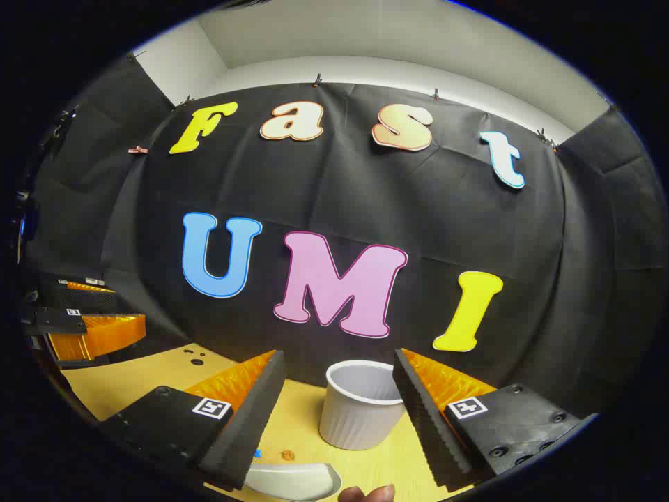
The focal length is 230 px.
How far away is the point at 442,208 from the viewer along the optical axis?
0.617 metres

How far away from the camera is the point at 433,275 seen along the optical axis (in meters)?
0.616

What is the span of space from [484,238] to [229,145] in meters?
0.989

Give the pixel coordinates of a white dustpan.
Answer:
(293, 481)

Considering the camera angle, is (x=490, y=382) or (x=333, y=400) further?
(x=490, y=382)

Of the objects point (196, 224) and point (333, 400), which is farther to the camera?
point (196, 224)

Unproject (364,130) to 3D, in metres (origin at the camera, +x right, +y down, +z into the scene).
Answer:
(0.102, -0.475, 0.663)

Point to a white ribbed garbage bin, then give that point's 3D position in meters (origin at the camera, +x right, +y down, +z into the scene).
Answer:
(361, 411), at (0.048, 0.343, 0.315)

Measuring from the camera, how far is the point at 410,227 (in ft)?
2.058

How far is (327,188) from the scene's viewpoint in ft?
2.170

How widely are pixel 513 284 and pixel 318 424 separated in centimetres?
79.0

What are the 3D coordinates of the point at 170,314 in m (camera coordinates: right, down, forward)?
(-0.707, 0.299, 0.730)

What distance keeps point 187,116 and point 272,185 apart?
2.552 feet

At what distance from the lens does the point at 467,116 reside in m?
0.623

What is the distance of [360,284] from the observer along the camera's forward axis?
63.5 centimetres

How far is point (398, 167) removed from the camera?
2.101ft

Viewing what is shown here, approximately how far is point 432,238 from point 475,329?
38.2cm

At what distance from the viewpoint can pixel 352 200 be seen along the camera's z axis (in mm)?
649
